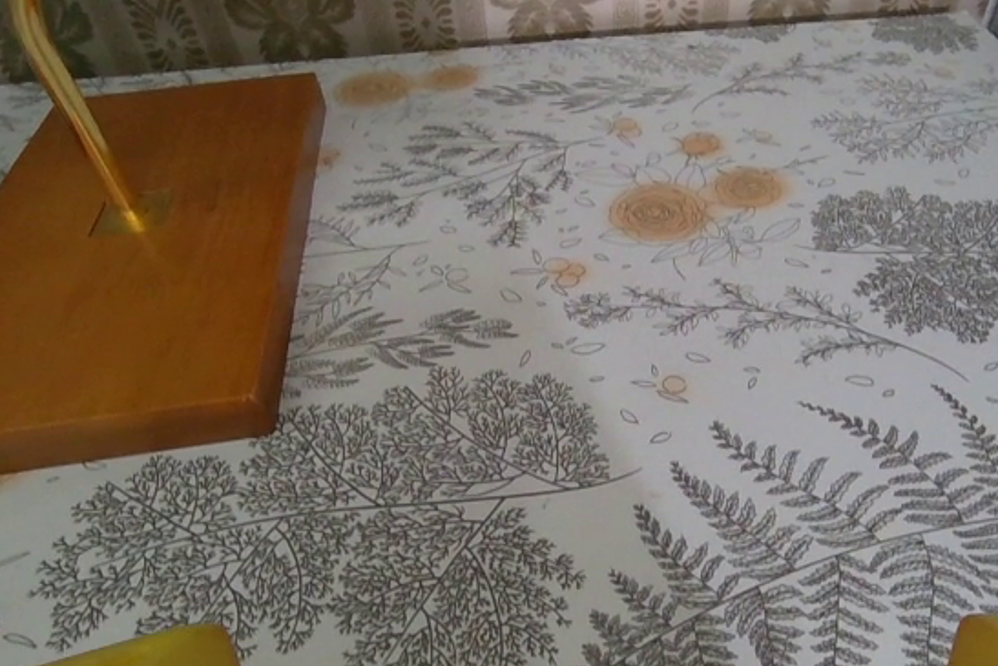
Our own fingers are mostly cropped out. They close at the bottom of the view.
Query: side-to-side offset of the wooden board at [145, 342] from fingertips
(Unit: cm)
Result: 13.8 left
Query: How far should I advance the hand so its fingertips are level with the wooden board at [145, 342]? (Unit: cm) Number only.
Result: 13.8
